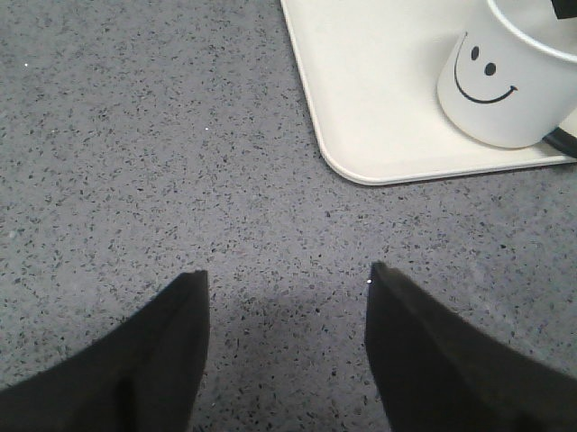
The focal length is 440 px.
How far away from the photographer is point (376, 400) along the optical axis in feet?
0.733

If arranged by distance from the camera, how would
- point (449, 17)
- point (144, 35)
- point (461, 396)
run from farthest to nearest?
point (449, 17)
point (144, 35)
point (461, 396)

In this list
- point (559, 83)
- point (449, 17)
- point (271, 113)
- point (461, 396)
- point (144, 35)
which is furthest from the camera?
point (449, 17)

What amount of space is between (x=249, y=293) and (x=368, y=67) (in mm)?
196

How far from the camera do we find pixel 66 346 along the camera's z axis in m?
0.221

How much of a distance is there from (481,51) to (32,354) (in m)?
0.294

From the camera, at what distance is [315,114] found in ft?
0.957

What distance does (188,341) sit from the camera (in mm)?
99

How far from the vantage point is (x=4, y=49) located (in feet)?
1.018

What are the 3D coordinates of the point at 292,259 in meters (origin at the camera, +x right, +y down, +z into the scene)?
(0.002, 0.037, 0.256)

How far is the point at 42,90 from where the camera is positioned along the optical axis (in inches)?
11.67

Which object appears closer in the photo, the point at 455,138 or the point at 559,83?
the point at 559,83

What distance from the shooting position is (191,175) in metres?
0.276

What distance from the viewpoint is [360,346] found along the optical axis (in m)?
0.236

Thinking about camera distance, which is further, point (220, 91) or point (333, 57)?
point (333, 57)

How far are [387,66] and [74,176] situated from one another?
233mm

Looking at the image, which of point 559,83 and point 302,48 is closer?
point 559,83

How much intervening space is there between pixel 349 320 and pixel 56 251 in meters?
0.165

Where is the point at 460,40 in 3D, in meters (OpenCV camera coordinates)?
(0.112, -0.103, 0.292)

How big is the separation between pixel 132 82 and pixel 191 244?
0.130m

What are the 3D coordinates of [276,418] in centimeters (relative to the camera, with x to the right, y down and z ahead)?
(-0.6, 10.8, 21.6)

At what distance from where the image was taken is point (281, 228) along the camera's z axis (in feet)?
0.869

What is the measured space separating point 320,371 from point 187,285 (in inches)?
5.73
